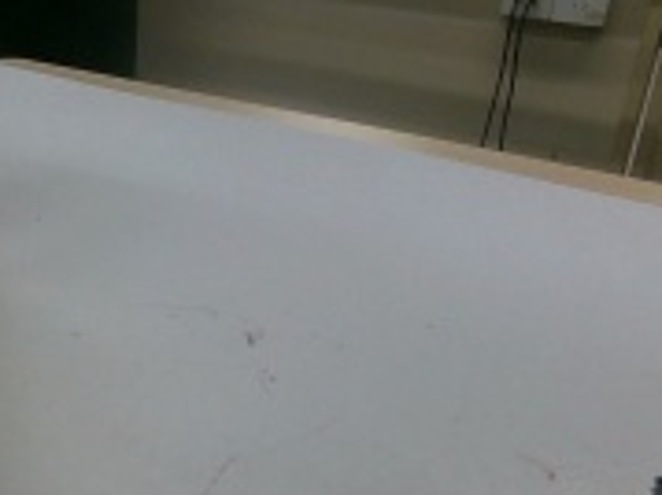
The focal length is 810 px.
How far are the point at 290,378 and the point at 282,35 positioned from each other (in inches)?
58.16

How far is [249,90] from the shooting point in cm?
172.5

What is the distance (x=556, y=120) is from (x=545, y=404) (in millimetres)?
1353

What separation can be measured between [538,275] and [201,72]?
1515 mm

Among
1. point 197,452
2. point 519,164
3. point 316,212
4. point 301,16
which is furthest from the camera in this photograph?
point 301,16

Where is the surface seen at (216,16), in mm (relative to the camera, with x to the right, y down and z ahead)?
(-243, -477, 1690)

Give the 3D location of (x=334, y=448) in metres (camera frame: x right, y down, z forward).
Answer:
(0.000, 0.056, 0.221)

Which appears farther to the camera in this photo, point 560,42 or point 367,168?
point 560,42

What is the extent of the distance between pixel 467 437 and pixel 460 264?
11.6cm

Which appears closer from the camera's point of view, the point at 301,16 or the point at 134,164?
the point at 134,164

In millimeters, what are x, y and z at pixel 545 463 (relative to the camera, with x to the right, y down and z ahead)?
(58, 59, 224)

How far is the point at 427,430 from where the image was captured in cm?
23.2

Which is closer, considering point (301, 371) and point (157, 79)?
point (301, 371)

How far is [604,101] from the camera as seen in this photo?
149.0cm

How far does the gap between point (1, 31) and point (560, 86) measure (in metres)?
0.950

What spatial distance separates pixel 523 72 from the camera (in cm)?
152.1

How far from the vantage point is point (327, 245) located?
343 millimetres

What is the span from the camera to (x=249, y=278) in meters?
0.309

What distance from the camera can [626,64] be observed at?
1453mm

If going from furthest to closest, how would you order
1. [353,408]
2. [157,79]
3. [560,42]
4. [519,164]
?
1. [157,79]
2. [560,42]
3. [519,164]
4. [353,408]

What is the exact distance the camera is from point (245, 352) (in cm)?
26.2

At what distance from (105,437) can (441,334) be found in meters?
0.124

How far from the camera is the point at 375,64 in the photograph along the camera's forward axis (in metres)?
1.603
